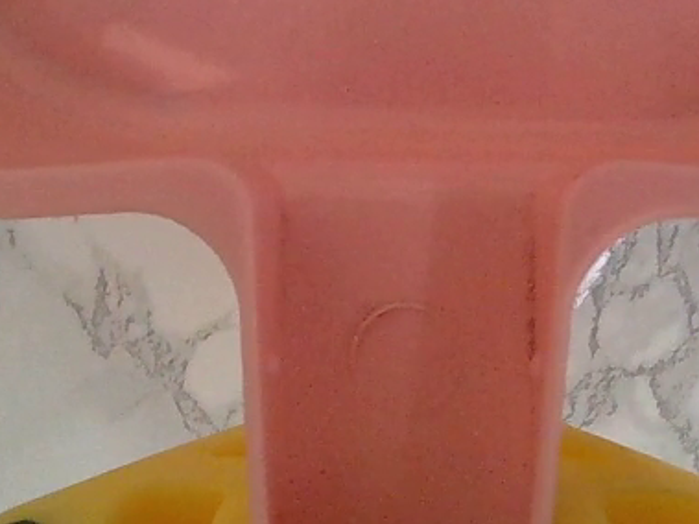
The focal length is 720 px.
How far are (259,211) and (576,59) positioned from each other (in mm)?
53

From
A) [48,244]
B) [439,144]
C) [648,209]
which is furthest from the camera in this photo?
[48,244]

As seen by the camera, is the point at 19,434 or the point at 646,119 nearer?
the point at 646,119

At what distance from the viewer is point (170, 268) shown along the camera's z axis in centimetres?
12.4

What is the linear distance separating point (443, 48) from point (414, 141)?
0.044 feet

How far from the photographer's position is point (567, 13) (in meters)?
0.09

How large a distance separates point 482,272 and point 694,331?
8.6cm

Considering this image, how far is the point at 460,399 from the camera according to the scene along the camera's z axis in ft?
0.19

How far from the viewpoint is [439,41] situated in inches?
3.49

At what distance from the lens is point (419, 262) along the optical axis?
0.183ft

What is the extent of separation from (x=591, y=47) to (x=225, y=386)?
8.7 cm

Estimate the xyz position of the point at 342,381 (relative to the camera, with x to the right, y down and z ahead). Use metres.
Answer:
(0.000, 0.009, 0.058)

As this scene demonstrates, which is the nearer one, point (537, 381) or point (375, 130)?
point (537, 381)

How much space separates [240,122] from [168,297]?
0.154 feet

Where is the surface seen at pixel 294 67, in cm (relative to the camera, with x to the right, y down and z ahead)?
(-0.7, -2.5, 9.1)

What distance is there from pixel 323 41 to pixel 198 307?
0.06 meters

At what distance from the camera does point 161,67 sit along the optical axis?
92 mm

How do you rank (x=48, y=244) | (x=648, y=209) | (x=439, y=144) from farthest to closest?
(x=48, y=244), (x=439, y=144), (x=648, y=209)

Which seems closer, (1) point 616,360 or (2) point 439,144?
(2) point 439,144

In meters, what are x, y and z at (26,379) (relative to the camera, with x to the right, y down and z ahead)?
(-0.058, 0.021, 0.136)

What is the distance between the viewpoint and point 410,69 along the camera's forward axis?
90 millimetres

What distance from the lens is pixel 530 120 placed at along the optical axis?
3.48 inches

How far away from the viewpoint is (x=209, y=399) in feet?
0.45
